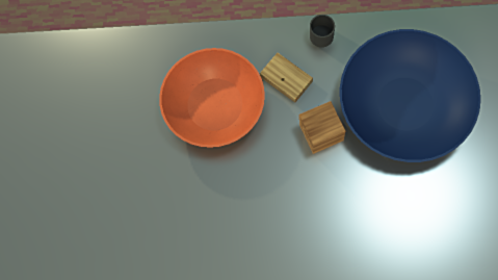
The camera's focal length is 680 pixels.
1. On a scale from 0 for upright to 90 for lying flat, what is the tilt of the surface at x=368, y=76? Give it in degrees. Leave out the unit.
57
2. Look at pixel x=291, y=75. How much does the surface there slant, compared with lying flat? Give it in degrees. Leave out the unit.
0
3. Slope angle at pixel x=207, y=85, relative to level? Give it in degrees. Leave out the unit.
2
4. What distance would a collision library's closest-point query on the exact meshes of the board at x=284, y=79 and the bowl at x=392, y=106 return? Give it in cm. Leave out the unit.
4.8
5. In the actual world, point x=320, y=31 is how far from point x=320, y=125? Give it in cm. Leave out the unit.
16.0
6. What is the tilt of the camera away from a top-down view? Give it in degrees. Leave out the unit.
16
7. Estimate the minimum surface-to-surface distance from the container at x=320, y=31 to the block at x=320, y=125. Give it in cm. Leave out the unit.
9.7
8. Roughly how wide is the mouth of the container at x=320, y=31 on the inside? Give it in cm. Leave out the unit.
3.2
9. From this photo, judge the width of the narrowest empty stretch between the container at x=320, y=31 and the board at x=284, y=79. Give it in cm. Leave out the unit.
4.6
